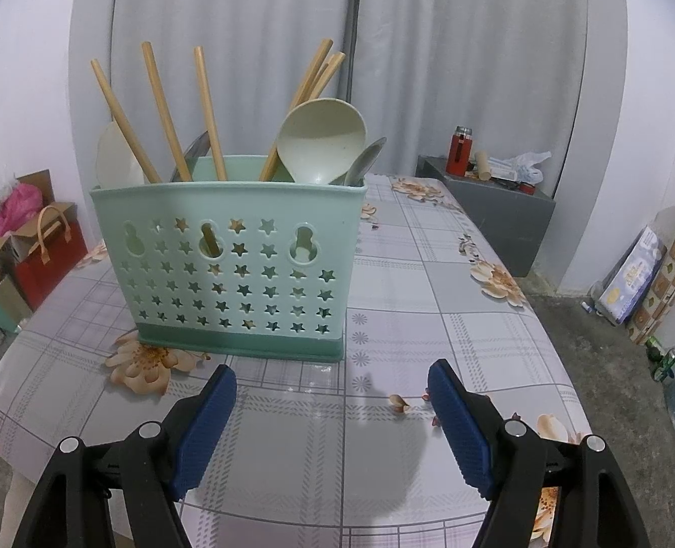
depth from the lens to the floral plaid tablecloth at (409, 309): 30.8 centimeters
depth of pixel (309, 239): 18.4 centimeters
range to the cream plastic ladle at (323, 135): 18.6 centimeters
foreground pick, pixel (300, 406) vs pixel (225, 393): pixel (225, 393)
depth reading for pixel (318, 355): 24.6 centimeters
